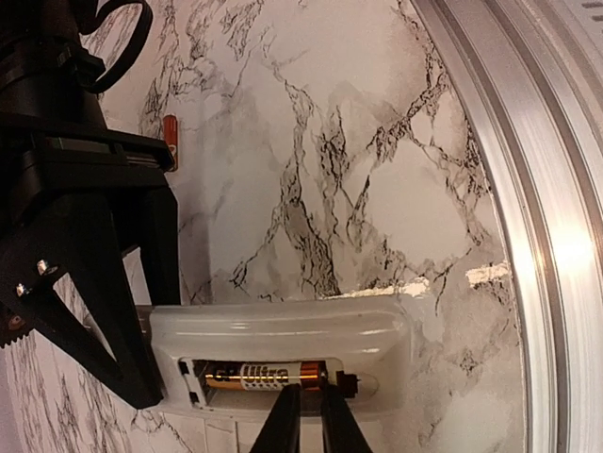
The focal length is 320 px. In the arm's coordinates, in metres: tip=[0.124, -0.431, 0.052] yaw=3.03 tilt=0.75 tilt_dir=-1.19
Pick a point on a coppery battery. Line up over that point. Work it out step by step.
Coppery battery: pixel (250, 377)
Going straight down, the gripper lands at: (310, 398)
Offset right in the picture ~ -0.017 m
Offset up in the picture ~ 0.008 m
Picture right, in the arm's axes = (cos(yaw), sin(yaw)) = (cos(3.03), sin(3.03)) = (-0.994, 0.111)
Picture up, in the arm's axes = (-sin(yaw), cos(yaw)) = (-0.111, -0.994)
Move = offset right * picture right + offset up * picture up = -0.017 * (-0.994, 0.111) + 0.008 * (-0.111, -0.994) = (0.016, -0.010) m
New position = tip + move = (0.124, -0.431) + (0.016, -0.010) = (0.140, -0.441) m
Length of the move = sqrt(0.016**2 + (-0.010)**2) = 0.019 m
Lined up before moving (within 0.02 m)? 0.019 < 0.02, so yes
